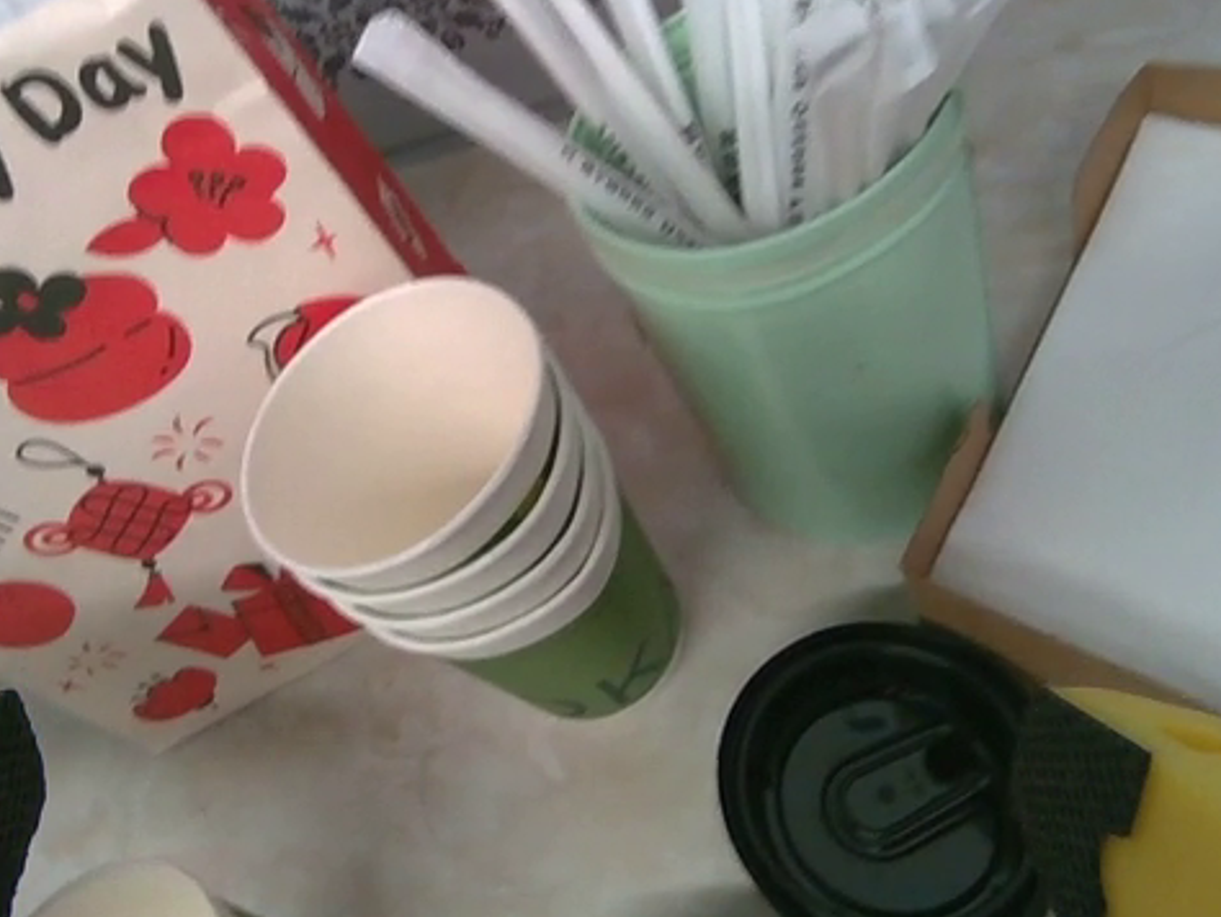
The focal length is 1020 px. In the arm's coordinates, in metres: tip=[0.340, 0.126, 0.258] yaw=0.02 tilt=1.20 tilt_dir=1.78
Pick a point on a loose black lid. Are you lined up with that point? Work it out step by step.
Loose black lid: pixel (884, 786)
Spot straight below the gripper: below the image
Error right in the image ≈ 0.006 m
Error up in the image ≈ 0.059 m
Image right, in the arm's axes = (cos(yaw), sin(yaw)) = (cos(0.02), sin(0.02)) = (1.000, 0.020)
Image up, in the arm's axes = (-sin(yaw), cos(yaw)) = (-0.020, 1.000)
Move = error right × image right + error up × image up = 0.006 × (1.000, 0.020) + 0.059 × (-0.020, 1.000) = (0.005, 0.059) m
New position = tip + move = (0.340, 0.126) + (0.005, 0.059) = (0.345, 0.185) m
Distance to move = √(0.005² + 0.059²) = 0.059 m
Lined up (within 0.02 m)? 0.059 ≥ 0.02, so no
